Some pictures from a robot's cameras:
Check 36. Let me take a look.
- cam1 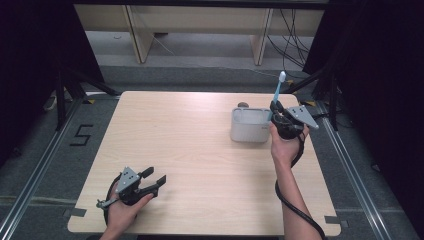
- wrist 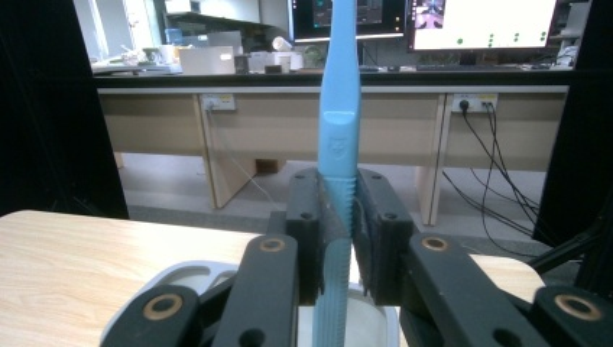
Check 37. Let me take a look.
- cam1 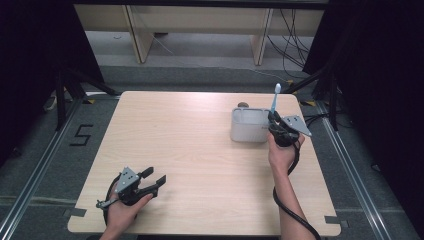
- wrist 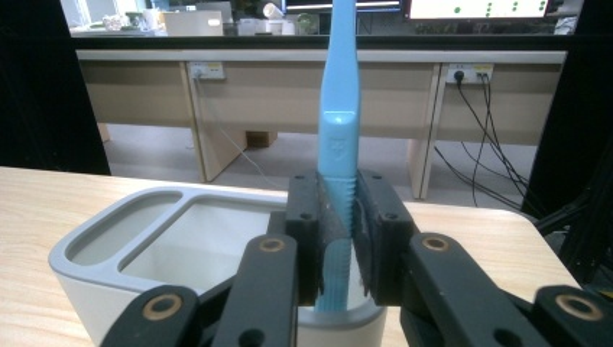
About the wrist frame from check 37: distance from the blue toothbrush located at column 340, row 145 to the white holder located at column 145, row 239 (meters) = 0.11
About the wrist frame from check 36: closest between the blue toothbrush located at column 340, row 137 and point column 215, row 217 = blue toothbrush located at column 340, row 137
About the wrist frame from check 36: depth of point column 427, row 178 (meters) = 1.63
